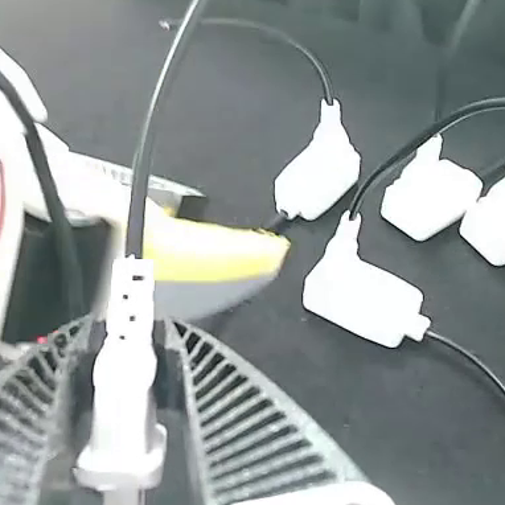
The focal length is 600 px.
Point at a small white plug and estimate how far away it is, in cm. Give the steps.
Position in the image: (323, 172)
Edges: (301, 152), (353, 183)
Size in pixels = √((353 − 301)² + (183 − 152)²) = 61 px
True size ≈ 3.4 cm
Depth = focal length × true size ÷ size in pixels = 600 × 3.4 ÷ 61 = 33.4 cm
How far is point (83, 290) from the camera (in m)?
0.150
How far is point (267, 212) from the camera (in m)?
0.331
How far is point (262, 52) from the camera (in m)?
0.442
